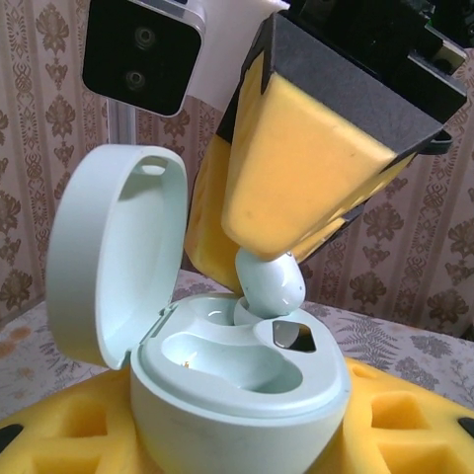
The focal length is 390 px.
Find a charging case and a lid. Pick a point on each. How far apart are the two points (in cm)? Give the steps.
Charging case: pixel (233, 395), depth ≈ 6.2 cm
Lid: pixel (93, 278), depth ≈ 6.5 cm
Offset across the image ≈ 3.0 cm
Depth offset = 6.5 − 6.2 = 0.3 cm
Straight-line distance = √(offset across the image² + depth offset²) = √(3.0² + 0.3²) = 3.0 cm
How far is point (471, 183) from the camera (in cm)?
61.3
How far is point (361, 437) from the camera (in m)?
0.063
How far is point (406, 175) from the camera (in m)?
0.644
